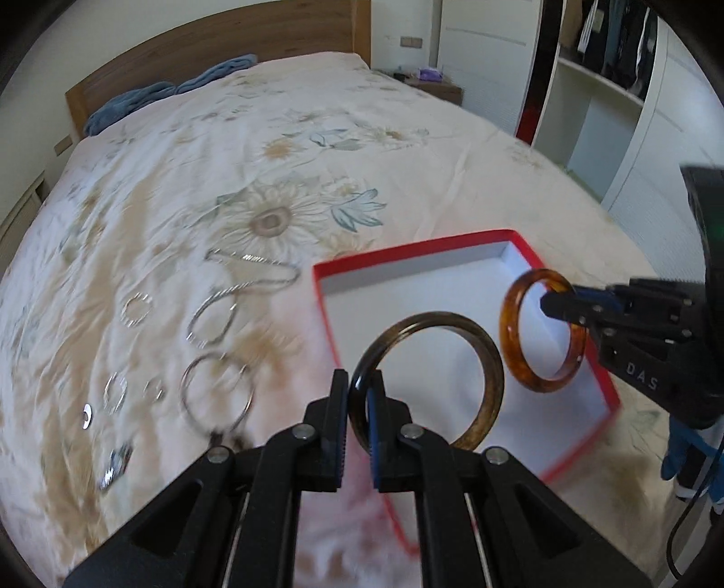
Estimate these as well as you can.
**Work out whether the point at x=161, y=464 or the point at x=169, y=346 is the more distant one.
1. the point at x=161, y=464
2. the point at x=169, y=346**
2. the point at x=169, y=346

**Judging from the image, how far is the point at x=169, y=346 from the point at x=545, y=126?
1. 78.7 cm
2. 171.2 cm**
2. 171.2 cm

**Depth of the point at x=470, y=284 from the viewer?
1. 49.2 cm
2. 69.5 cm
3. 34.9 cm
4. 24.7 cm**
4. 24.7 cm

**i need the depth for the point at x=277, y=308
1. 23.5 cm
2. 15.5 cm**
1. 23.5 cm

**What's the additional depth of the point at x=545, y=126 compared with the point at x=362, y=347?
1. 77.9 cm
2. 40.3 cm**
1. 77.9 cm

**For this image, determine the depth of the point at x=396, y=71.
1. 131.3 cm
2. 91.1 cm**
1. 131.3 cm

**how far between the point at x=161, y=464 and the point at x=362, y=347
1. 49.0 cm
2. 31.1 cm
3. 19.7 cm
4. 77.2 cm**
3. 19.7 cm

